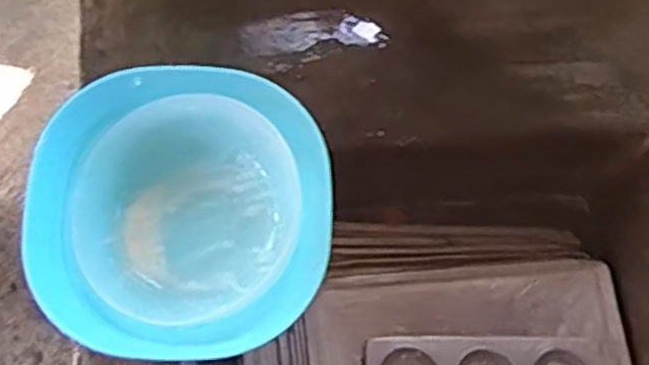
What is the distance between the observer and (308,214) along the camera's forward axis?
1.864 ft

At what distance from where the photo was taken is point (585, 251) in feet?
2.730

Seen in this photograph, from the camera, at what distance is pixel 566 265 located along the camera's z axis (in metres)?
0.799

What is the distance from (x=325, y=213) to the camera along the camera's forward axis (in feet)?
1.834

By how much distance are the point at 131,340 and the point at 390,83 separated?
1.108 feet

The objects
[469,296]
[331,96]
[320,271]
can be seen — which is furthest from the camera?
[469,296]

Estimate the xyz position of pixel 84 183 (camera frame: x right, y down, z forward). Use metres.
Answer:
(-0.196, 0.001, 0.587)

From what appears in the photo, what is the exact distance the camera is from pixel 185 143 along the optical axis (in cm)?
60.7

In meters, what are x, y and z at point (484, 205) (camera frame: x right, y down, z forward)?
(0.182, 0.027, 0.847)

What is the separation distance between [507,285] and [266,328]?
344 mm

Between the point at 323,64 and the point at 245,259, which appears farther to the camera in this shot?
the point at 323,64

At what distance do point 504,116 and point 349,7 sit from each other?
18.3 cm

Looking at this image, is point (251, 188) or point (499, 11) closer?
point (251, 188)

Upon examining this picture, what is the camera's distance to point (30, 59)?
1411 mm

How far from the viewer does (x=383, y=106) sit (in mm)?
693

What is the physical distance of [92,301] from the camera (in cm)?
55.5

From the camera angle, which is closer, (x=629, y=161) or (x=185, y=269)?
(x=185, y=269)

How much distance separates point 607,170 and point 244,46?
1.306 ft

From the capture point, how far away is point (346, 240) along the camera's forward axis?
803 mm

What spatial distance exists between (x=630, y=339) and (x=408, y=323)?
22.8 cm

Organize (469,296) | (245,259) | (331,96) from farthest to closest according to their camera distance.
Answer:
(469,296)
(331,96)
(245,259)

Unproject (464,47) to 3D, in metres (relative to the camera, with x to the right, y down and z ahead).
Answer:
(0.134, -0.130, 0.719)

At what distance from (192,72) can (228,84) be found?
30 mm
